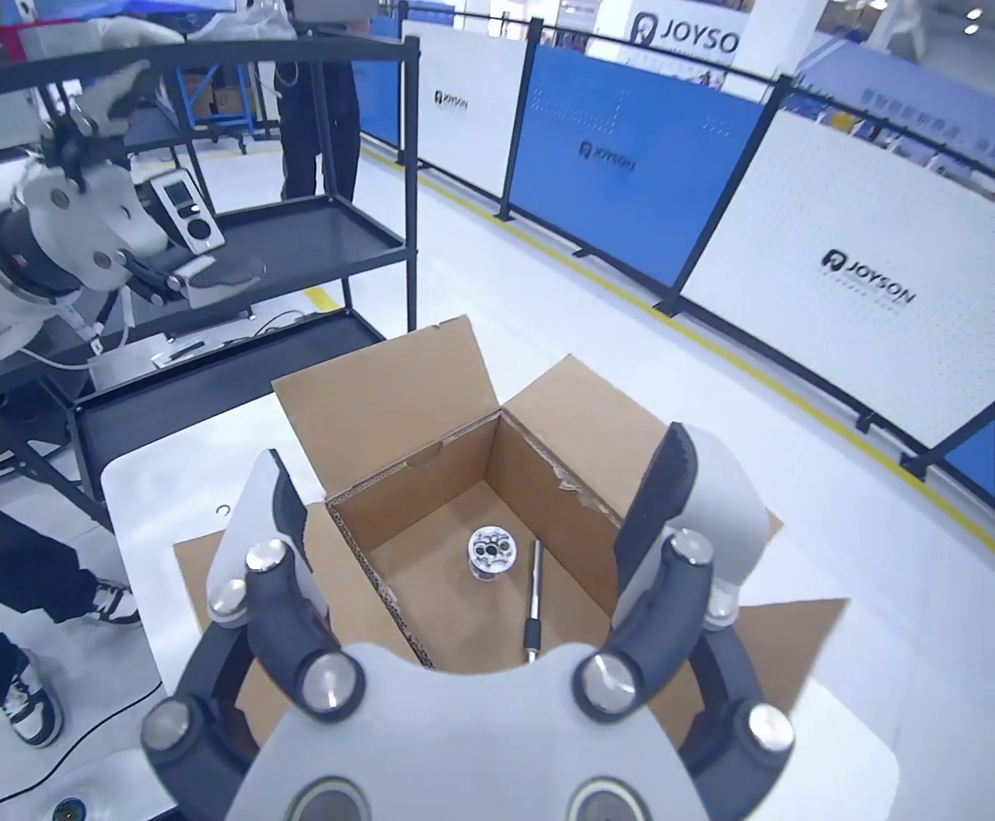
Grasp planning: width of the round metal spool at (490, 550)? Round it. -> 6 centimeters
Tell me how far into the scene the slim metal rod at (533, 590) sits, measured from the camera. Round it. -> 46 centimeters
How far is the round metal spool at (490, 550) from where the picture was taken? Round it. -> 44 centimeters
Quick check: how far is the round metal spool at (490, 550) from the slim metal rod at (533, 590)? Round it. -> 8 centimeters
